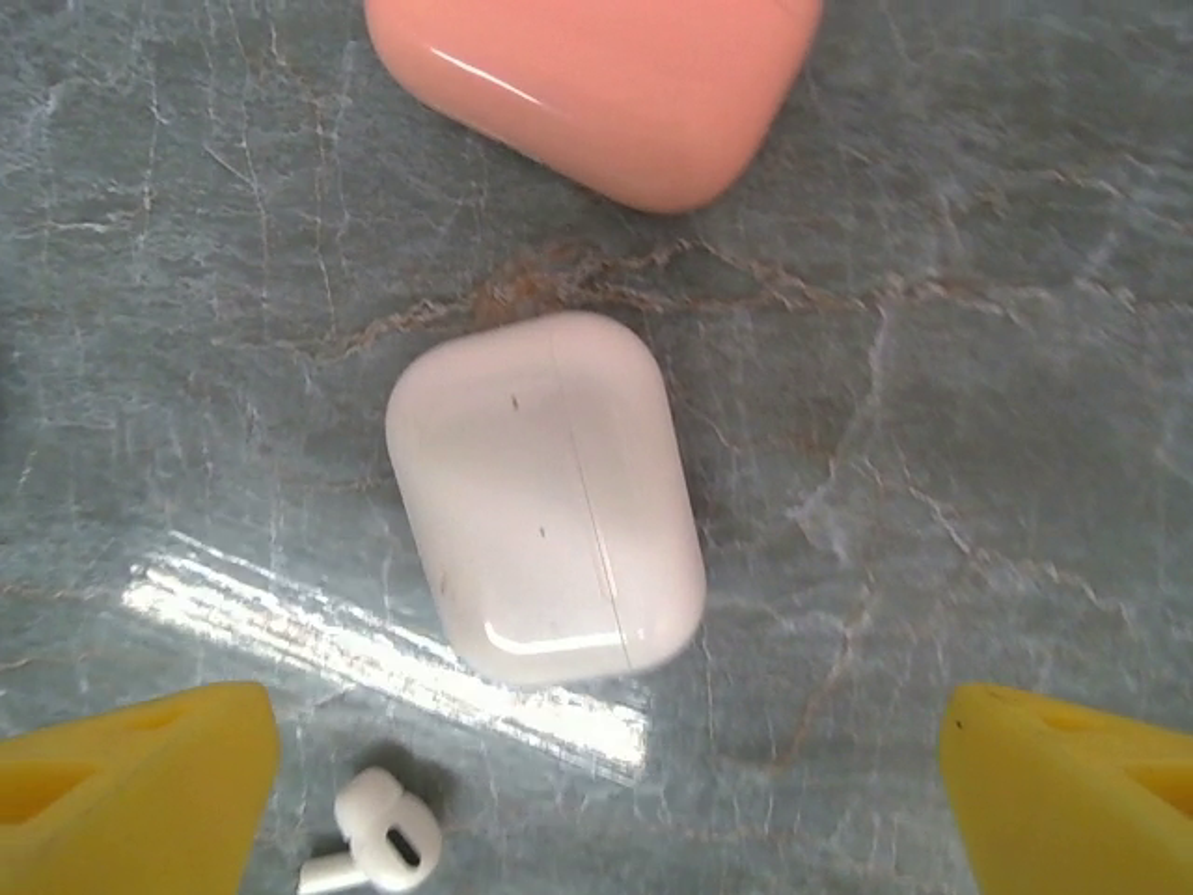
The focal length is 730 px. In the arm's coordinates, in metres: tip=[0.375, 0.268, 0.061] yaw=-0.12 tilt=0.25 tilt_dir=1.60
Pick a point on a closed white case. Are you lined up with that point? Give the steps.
Closed white case: at (547, 493)
Where the gripper would land: (612, 635)
Offset right in the image: about -0.010 m
Offset up in the image: about 0.024 m
Image right, in the arm's axes = (cos(yaw), sin(yaw)) = (cos(-0.12), sin(-0.12)) = (0.993, -0.120)
Image up, in the arm's axes = (-sin(yaw), cos(yaw)) = (0.120, 0.993)
Move = offset right * image right + offset up * image up = -0.010 * (0.993, -0.120) + 0.024 * (0.120, 0.993) = (-0.007, 0.025) m
Goal = tip + move = (0.375, 0.268) + (-0.007, 0.025) = (0.368, 0.293) m
Length of the move = sqrt((-0.007)^2 + 0.025^2) = 0.026 m
Lined up (within 0.02 m)? 0.026 >= 0.02, so no
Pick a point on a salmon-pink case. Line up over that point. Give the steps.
Salmon-pink case: at (597, 84)
Where the gripper would land: (612, 635)
Offset right in the image: about -0.002 m
Offset up in the image: about 0.080 m
Image right, in the arm's axes = (cos(yaw), sin(yaw)) = (cos(-0.12), sin(-0.12)) = (0.993, -0.120)
Image up, in the arm's axes = (-sin(yaw), cos(yaw)) = (0.120, 0.993)
Move = offset right * image right + offset up * image up = -0.002 * (0.993, -0.120) + 0.080 * (0.120, 0.993) = (0.008, 0.080) m
Goal = tip + move = (0.375, 0.268) + (0.008, 0.080) = (0.383, 0.348) m
Length of the move = sqrt(0.008^2 + 0.080^2) = 0.080 m
Lined up to begin with (within 0.02 m)? 0.080 >= 0.02, so no
